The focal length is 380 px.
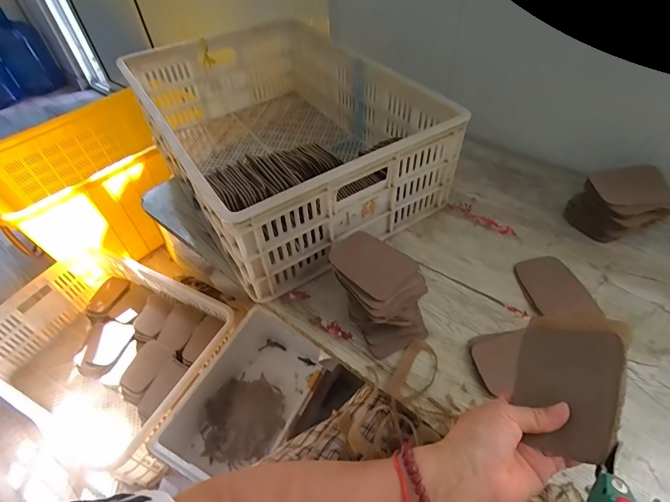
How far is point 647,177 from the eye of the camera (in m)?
0.62

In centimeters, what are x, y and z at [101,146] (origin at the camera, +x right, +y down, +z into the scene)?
(-118.4, -53.0, 191.0)

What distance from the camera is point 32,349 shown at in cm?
128.2

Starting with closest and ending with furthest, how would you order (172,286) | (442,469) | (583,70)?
(442,469), (583,70), (172,286)

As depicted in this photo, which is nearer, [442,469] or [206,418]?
[442,469]

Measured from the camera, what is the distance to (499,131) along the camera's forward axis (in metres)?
0.86

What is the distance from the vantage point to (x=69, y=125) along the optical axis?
1.86 metres

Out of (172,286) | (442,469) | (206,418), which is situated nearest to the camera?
(442,469)

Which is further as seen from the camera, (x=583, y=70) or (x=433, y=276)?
(x=583, y=70)

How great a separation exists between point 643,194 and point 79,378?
1551 mm

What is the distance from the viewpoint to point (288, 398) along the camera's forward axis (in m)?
1.05

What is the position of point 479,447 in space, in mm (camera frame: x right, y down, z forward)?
(116, 158, 302)

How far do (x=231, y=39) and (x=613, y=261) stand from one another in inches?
37.66

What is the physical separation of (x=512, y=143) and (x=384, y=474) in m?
0.79

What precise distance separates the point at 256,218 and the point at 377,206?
225 mm

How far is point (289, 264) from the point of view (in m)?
0.57

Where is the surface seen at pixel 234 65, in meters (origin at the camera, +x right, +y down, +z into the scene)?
(-0.263, -0.487, 0.988)

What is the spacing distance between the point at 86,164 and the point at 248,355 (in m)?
1.41

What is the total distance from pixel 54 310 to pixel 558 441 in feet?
5.08

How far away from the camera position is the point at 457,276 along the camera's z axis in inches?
24.41

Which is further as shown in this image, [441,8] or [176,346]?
[176,346]

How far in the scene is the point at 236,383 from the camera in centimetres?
103.5

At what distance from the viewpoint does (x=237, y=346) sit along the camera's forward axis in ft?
3.38
